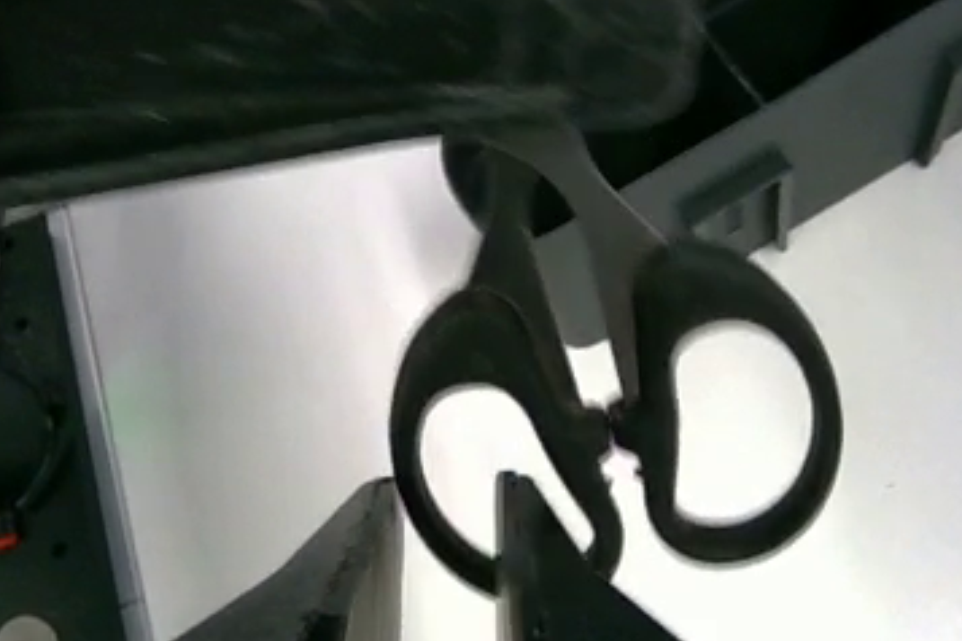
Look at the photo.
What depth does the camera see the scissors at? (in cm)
13.8 centimetres
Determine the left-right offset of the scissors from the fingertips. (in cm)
Right 0.6 centimetres
